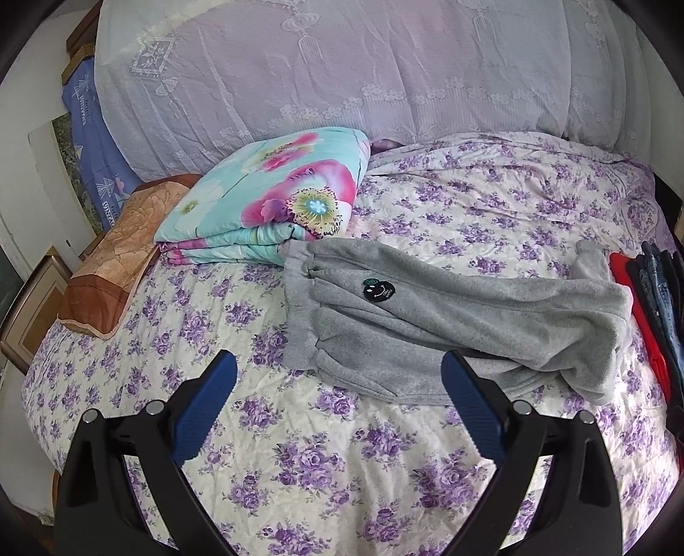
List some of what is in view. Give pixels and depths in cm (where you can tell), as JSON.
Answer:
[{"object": "brown pillow", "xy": [111, 265]}, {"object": "lace-covered headboard", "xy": [342, 77]}, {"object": "folded turquoise floral quilt", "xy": [273, 200], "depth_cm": 42.0}]

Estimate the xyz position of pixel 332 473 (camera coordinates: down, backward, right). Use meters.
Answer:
(0.209, -0.229, -0.006)

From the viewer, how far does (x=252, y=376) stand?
328 mm

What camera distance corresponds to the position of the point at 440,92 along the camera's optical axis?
509 millimetres

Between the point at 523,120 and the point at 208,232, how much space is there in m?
0.81

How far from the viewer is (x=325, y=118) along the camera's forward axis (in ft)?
2.06

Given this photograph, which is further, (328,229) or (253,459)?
(328,229)

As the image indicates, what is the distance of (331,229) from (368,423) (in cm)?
29.1

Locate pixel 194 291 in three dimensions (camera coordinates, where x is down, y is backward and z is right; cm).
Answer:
(1.9, -45.2, -27.7)

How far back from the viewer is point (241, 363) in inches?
13.51

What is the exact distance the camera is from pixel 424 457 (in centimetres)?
22.9

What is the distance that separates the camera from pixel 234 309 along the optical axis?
413 millimetres

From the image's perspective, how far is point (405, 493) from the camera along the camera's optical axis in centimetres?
20.5

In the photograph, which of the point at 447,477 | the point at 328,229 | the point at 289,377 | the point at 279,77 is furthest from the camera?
the point at 279,77

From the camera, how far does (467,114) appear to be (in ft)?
1.72

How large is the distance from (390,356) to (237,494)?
0.25 meters

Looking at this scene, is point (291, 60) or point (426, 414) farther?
point (291, 60)

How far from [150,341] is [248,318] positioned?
0.671 feet
